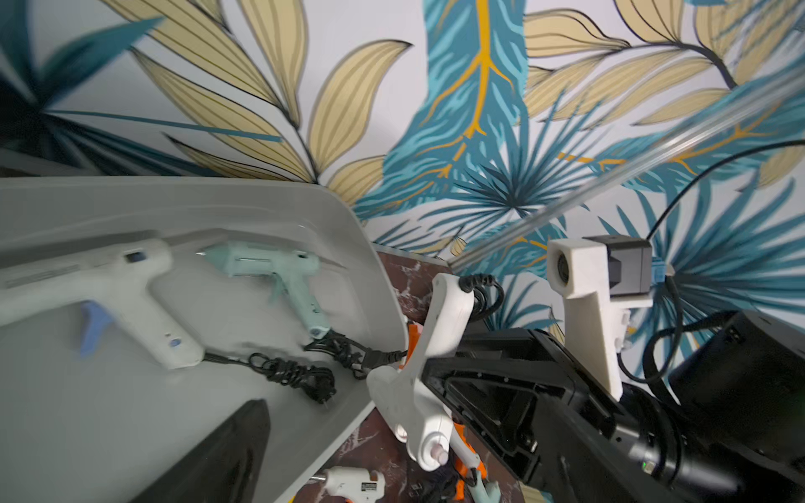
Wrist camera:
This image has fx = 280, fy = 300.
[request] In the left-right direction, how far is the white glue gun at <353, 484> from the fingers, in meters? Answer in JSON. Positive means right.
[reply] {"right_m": -0.066}
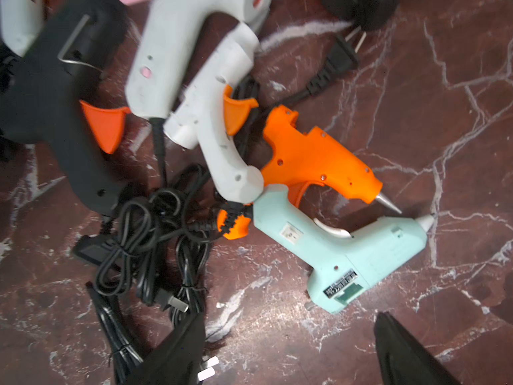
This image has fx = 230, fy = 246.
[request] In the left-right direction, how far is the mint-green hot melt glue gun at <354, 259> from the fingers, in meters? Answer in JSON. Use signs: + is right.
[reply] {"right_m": 0.050}
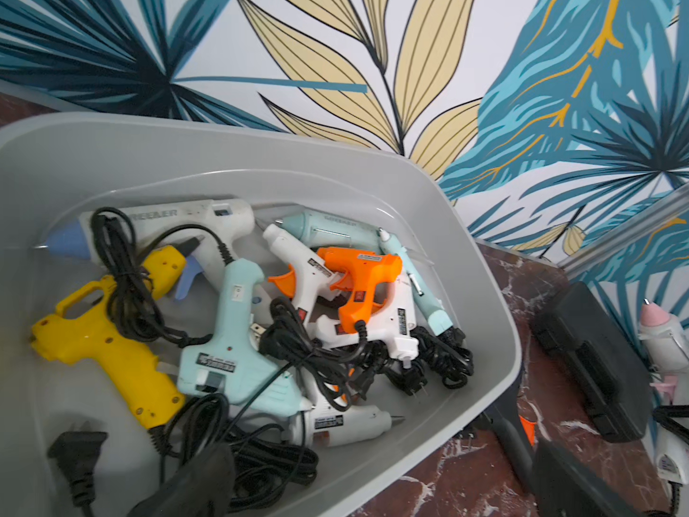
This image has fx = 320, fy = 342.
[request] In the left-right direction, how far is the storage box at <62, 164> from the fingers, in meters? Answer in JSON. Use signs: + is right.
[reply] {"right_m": -0.245}
